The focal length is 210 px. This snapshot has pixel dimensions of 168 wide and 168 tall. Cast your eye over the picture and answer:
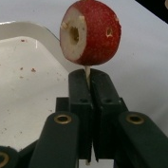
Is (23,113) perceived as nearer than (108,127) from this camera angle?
No

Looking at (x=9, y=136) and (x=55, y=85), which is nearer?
(x=9, y=136)

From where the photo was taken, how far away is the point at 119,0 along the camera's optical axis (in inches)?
18.14

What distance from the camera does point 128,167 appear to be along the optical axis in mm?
70

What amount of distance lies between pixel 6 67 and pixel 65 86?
0.207ft

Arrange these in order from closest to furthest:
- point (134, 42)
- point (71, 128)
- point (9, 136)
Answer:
point (71, 128) < point (9, 136) < point (134, 42)

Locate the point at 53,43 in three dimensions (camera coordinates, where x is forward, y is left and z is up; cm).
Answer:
(23.6, 3.6, 4.8)

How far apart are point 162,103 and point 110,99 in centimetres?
20.5

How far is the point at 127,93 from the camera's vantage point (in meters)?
0.251

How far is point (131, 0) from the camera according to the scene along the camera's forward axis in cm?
48.9

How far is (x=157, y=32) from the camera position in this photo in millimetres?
411

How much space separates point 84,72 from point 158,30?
0.370m

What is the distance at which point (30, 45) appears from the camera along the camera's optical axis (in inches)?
9.26

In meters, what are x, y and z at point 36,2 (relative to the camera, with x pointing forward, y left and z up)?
(0.313, 0.075, 0.129)

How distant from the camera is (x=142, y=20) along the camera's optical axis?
42.8 cm

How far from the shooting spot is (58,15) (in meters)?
0.312

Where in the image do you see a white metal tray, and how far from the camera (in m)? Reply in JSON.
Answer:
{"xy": [7, 99], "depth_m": 0.175}

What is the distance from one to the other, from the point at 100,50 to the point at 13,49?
6.18 inches

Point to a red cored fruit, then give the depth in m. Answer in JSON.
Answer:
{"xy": [92, 32], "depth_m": 0.084}
